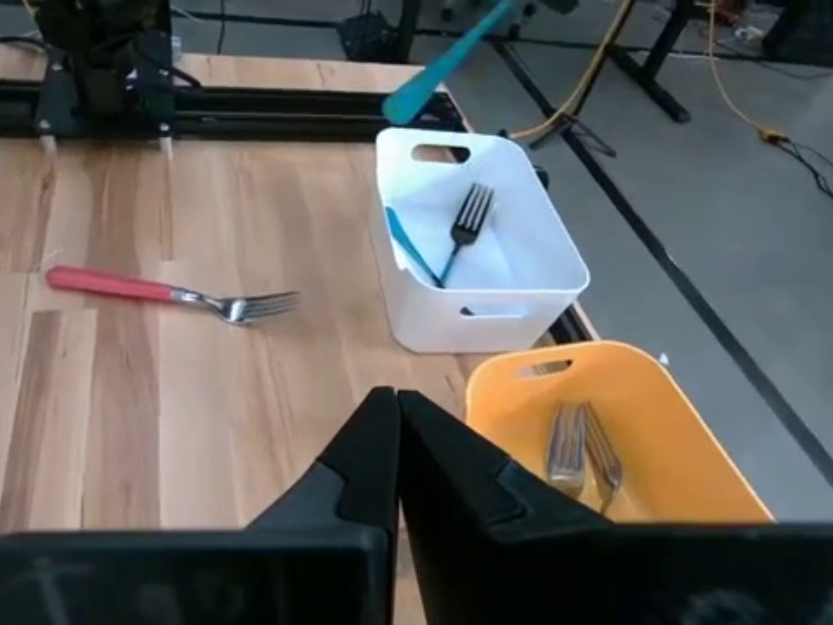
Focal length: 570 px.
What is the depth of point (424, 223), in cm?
54.4
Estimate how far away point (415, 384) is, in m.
0.424
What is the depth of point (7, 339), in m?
0.390
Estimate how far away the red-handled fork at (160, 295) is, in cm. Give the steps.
Real size ≈ 17.9 cm
Edge pixels: (50, 283), (286, 310)
Apparent size = √((286 − 50)² + (310 − 283)²) = 238 px
Distance from the camera = focal length × real size ÷ apparent size = 570 × 17.9 ÷ 238 = 42.9 cm
